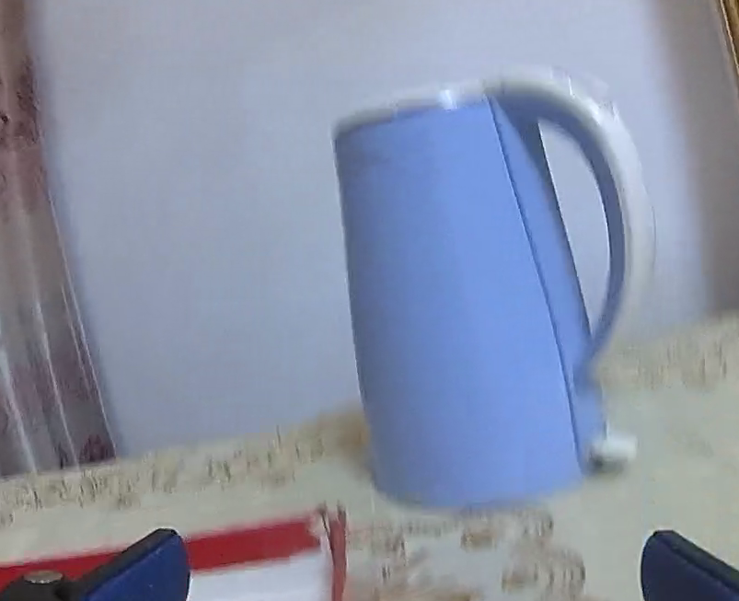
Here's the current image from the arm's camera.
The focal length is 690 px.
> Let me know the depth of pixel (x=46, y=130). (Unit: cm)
129.8 cm
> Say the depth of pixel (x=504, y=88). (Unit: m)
0.359 m
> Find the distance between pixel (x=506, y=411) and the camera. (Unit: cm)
36.8 cm
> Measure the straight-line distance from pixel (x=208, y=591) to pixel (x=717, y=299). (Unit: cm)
78.1 cm
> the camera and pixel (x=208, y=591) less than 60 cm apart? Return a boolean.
true
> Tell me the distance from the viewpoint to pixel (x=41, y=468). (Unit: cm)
123.1 cm
